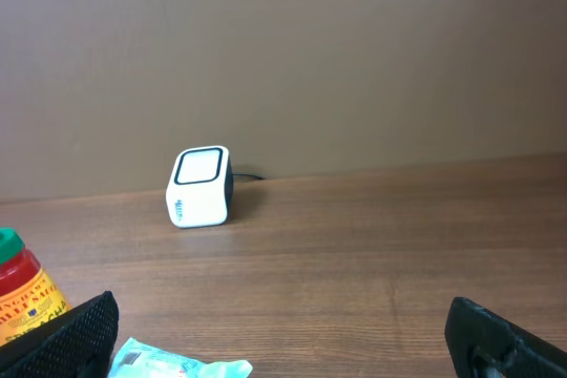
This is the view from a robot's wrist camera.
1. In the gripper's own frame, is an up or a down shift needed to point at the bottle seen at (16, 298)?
Down
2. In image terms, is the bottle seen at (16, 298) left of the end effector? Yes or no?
Yes
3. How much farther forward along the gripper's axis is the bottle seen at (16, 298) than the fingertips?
4.2 in
